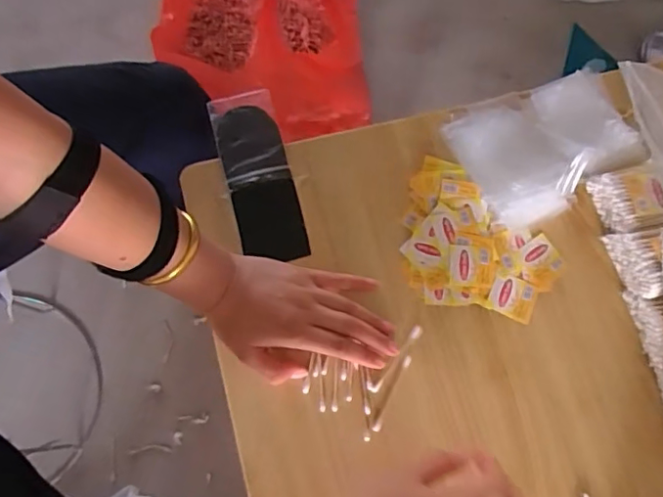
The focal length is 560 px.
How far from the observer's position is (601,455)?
19.49 inches

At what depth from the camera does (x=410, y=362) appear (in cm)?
51.1

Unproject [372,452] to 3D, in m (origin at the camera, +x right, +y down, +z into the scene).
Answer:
(0.035, 0.174, 0.479)

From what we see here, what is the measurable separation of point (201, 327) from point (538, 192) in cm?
67.9

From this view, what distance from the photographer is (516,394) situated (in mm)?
508

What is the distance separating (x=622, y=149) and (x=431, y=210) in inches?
8.04

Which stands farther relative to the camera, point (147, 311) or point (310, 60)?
point (147, 311)

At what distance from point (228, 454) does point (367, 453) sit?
0.567 metres

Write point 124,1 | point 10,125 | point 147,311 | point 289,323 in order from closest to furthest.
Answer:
point 10,125 → point 289,323 → point 147,311 → point 124,1

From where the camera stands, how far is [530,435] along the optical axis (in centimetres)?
49.5

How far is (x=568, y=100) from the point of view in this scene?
1.870 feet

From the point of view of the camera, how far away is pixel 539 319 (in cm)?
53.2

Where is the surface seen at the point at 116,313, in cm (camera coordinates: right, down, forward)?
(-39.0, 11.8, 102.1)

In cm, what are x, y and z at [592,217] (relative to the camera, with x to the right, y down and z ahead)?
(26.1, -3.1, 56.3)

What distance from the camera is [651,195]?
51.5 centimetres

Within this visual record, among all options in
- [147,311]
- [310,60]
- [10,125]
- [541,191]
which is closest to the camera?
[10,125]

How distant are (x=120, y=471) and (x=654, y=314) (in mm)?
836

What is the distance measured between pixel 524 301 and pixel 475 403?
109mm

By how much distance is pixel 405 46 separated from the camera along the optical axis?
3.982 ft

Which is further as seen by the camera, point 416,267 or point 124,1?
point 124,1

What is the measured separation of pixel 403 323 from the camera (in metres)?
0.522

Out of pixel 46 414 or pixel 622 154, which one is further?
pixel 46 414

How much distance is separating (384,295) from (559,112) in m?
0.262
